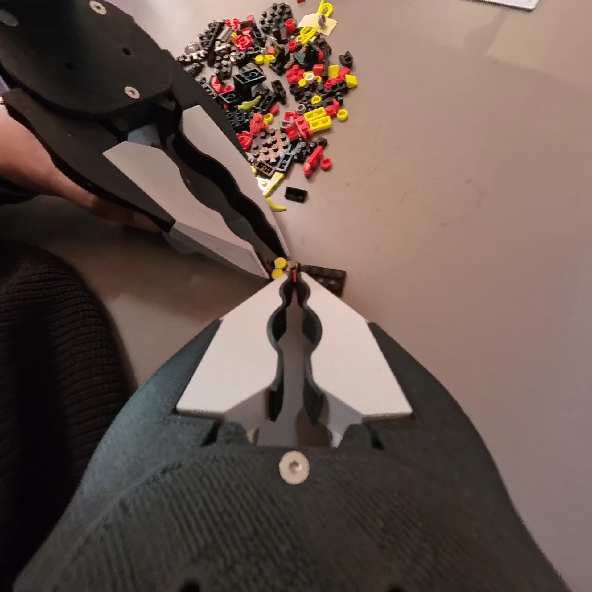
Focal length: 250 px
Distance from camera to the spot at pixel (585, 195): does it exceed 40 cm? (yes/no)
no
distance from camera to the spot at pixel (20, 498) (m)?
0.124 m
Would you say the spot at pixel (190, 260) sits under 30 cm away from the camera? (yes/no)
yes
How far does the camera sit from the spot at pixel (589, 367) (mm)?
128 mm
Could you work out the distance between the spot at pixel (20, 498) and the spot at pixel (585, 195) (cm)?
34.9 cm
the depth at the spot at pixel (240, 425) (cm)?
6.0 cm
